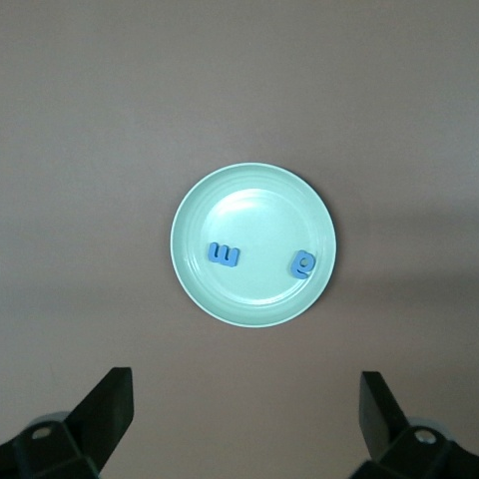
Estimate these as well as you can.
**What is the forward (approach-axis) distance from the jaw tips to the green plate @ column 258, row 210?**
Only counting the approach direction, the green plate @ column 258, row 210 is forward of the fingertip plane by 319 millimetres.

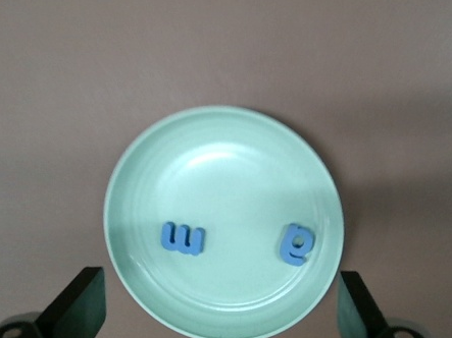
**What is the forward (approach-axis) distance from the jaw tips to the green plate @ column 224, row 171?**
Only counting the approach direction, the green plate @ column 224, row 171 is forward of the fingertip plane by 178 millimetres.

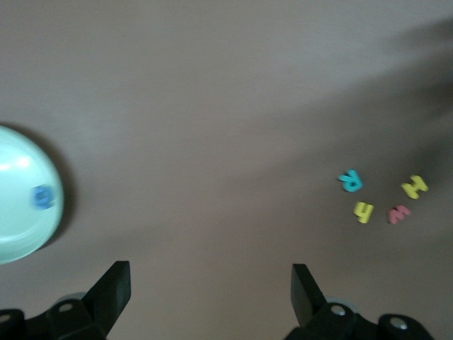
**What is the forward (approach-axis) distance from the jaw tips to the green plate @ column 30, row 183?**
Only counting the approach direction, the green plate @ column 30, row 183 is forward of the fingertip plane by 230 millimetres.

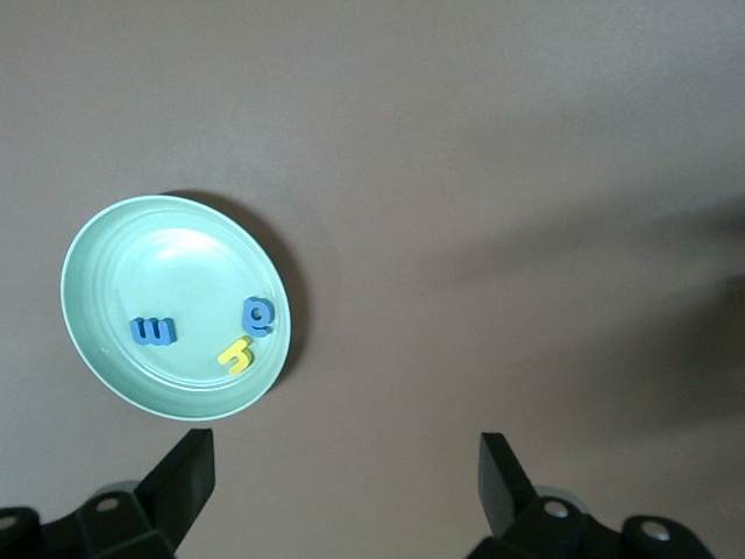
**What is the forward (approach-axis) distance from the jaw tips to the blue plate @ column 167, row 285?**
Only counting the approach direction, the blue plate @ column 167, row 285 is forward of the fingertip plane by 229 millimetres.

